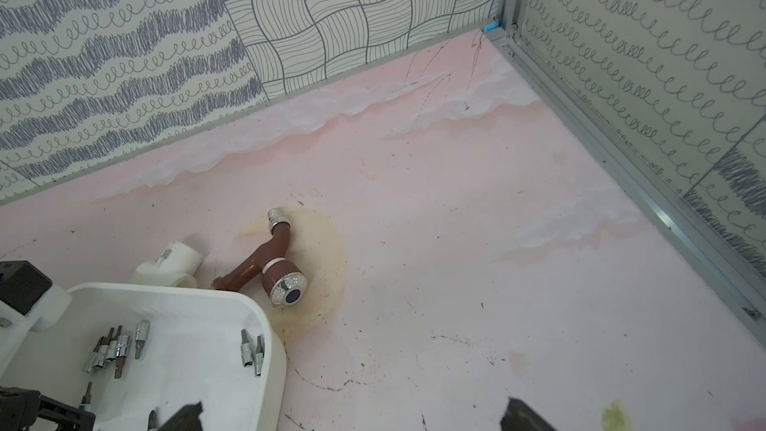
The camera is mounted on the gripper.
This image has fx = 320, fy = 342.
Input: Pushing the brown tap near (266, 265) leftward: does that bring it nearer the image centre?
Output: no
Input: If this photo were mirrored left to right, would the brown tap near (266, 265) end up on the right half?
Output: yes
